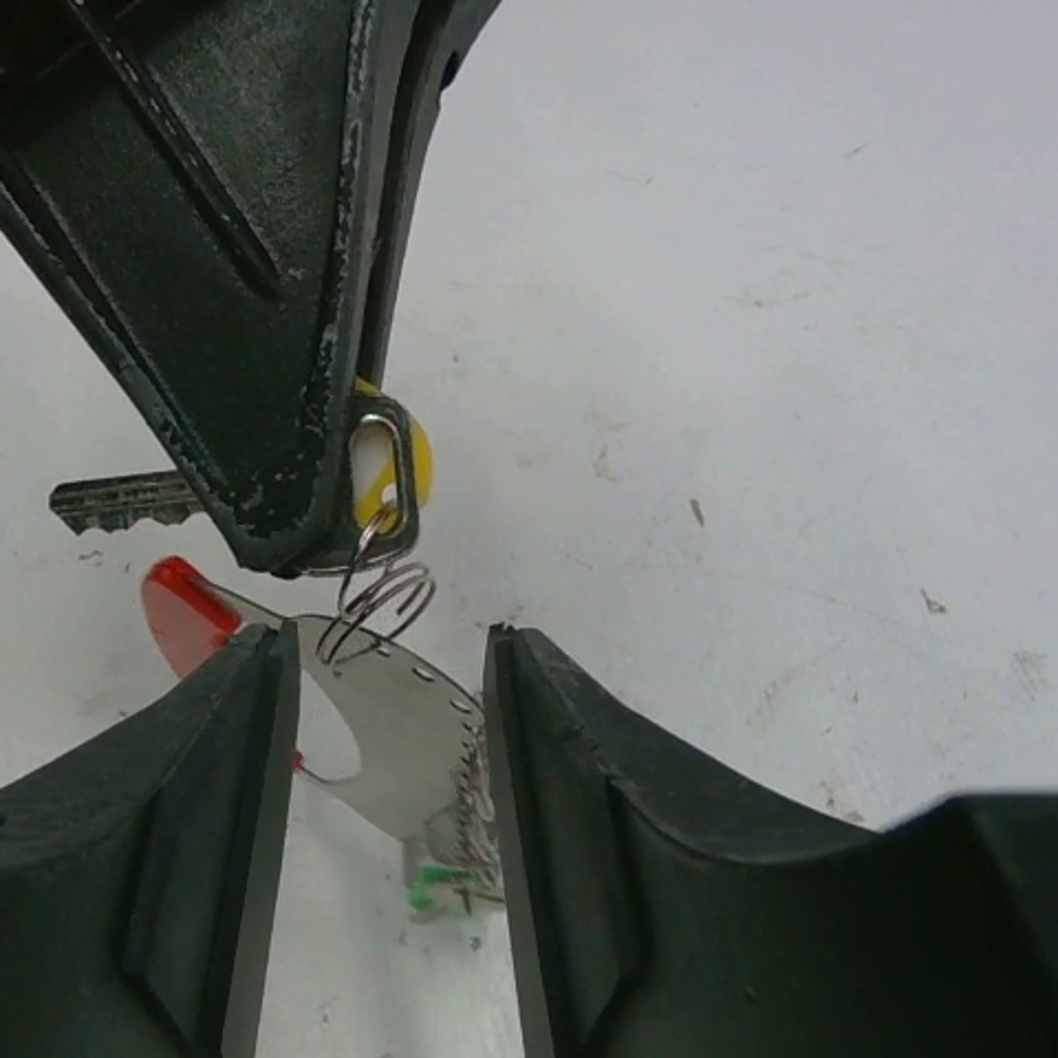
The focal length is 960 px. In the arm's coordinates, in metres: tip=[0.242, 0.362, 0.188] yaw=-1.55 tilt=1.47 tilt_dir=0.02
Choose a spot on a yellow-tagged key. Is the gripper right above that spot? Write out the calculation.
Yellow-tagged key: at (413, 452)
Where the gripper would land: (401, 911)
Error right in the picture ≈ 0.004 m
Error up in the picture ≈ 0.012 m
Picture right, in the arm's axes = (cos(yaw), sin(yaw)) = (cos(-1.55), sin(-1.55)) = (0.021, -1.000)
Picture up, in the arm's axes = (-sin(yaw), cos(yaw)) = (1.000, 0.021)
Move = error right * picture right + error up * picture up = 0.004 * (0.021, -1.000) + 0.012 * (1.000, 0.021) = (0.012, -0.004) m
Goal = tip + move = (0.242, 0.362) + (0.012, -0.004) = (0.254, 0.358) m
Distance to move = sqrt(0.012^2 + (-0.004)^2) = 0.013 m
Lined up (within 0.02 m)? 0.013 < 0.02, so yes
